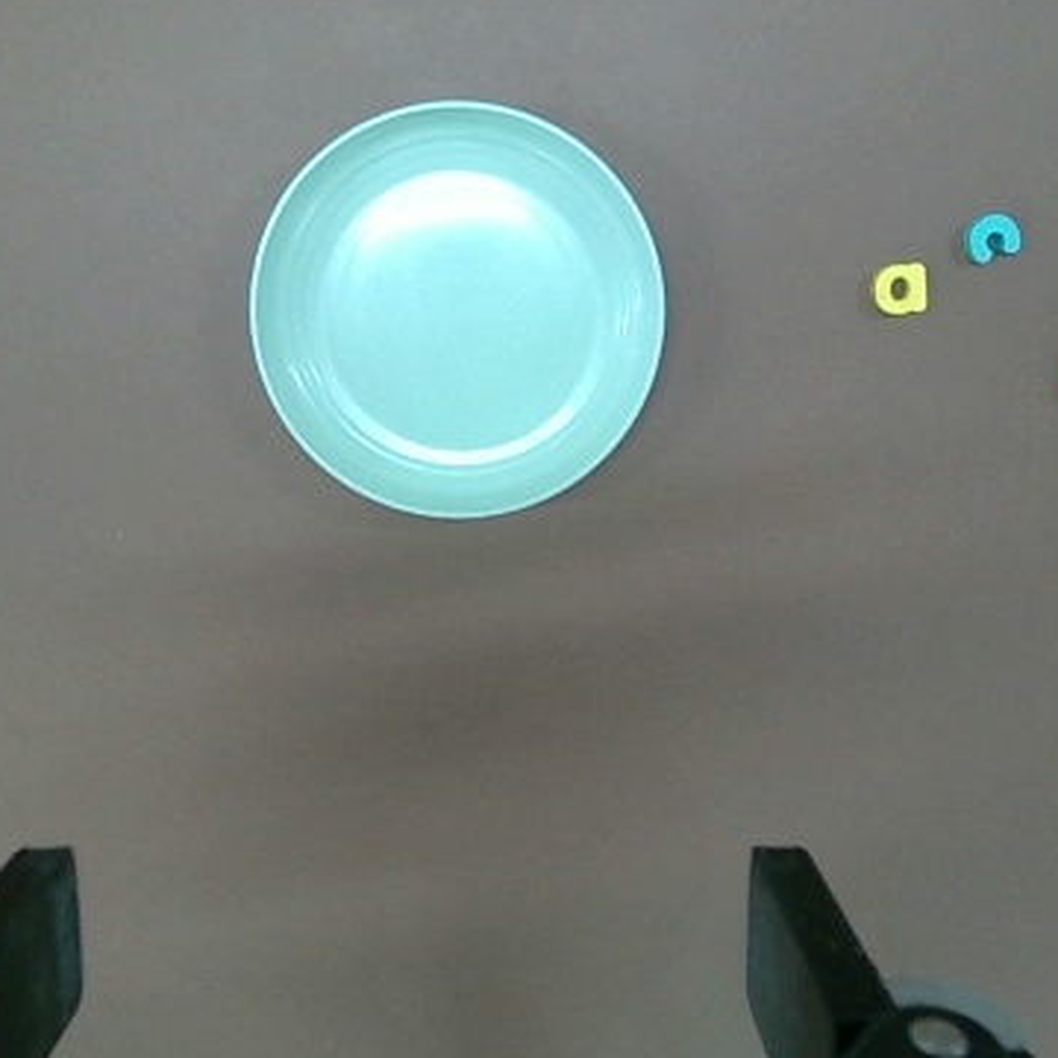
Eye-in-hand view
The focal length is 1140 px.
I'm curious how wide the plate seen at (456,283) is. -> It measures about 19.6 cm.
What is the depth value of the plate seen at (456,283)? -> Roughly 56.0 cm.
